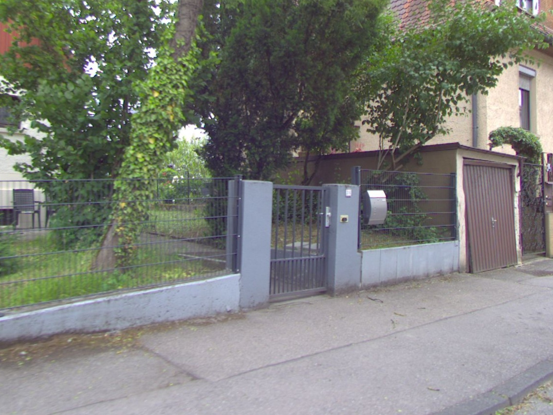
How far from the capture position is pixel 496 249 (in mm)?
9192

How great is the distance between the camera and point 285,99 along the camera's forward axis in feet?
25.2

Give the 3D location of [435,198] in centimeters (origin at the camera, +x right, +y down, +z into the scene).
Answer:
(272, -16, 871)

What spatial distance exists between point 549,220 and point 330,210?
6831 mm

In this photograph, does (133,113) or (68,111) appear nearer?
(133,113)

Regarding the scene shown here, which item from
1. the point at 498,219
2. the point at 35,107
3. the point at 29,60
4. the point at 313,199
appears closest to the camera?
the point at 313,199

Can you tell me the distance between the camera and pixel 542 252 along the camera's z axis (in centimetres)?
1119

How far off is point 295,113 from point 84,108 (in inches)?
127

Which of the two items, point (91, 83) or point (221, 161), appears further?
point (221, 161)

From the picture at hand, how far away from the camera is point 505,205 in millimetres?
9799

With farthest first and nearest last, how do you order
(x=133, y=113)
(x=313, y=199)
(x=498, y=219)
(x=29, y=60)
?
(x=498, y=219) → (x=29, y=60) → (x=313, y=199) → (x=133, y=113)

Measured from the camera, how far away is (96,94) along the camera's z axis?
6967 millimetres

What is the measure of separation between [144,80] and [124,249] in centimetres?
279

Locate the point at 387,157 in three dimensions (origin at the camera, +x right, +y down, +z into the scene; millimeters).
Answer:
(2006, -887, 9062)

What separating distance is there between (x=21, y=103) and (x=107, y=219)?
4.69m

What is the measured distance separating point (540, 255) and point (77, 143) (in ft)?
30.7

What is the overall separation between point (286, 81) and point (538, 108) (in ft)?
28.3

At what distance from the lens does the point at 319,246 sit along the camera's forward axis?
6795 mm

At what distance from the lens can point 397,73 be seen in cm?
896

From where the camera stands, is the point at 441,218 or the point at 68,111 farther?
the point at 441,218

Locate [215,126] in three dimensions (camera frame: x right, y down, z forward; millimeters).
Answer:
(-1136, -1450, 8843)

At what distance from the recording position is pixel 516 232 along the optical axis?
978 centimetres

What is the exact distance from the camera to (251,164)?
840 centimetres
